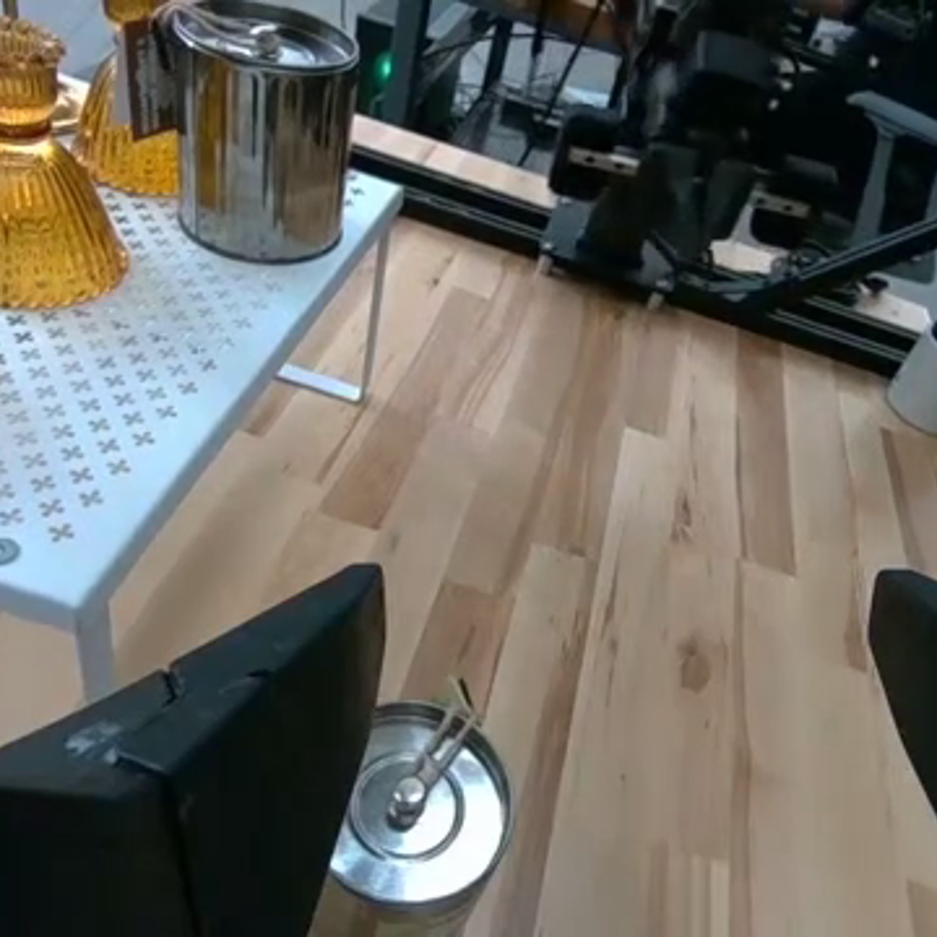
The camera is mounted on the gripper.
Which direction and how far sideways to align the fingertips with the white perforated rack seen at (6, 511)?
That's 18.2 cm to the left.
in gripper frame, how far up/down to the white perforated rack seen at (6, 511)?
Shift 4.4 cm down.
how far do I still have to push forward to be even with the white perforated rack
14.3 cm or so.
